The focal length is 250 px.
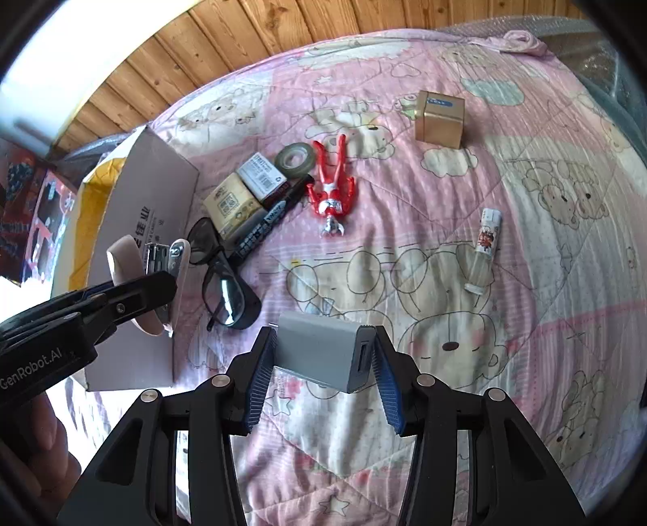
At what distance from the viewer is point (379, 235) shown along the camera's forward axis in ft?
0.723

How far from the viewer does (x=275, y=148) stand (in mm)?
291

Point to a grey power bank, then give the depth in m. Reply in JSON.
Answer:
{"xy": [319, 352], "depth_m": 0.101}

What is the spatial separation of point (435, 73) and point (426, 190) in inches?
9.22

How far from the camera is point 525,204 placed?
0.183 meters

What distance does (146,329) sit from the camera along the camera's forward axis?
0.116 m

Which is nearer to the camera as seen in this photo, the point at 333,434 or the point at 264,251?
the point at 333,434

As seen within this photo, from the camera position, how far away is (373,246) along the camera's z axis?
8.65 inches

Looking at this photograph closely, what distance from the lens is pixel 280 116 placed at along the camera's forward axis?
30.9 cm

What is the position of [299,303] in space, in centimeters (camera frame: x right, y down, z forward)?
(-1.9, 3.2, 22.5)

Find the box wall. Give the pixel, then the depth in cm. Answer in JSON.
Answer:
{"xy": [149, 194], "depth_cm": 23.6}

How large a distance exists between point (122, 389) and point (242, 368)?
22.2 cm

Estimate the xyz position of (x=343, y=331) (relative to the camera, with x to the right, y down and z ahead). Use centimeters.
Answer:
(0.9, 2.5, 9.7)

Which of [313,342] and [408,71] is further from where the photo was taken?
[408,71]

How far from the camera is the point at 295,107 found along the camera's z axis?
307mm

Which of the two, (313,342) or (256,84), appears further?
(256,84)

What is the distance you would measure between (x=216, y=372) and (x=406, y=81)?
0.445 metres

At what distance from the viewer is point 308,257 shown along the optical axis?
235mm

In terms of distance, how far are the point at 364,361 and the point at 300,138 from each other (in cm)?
27.7
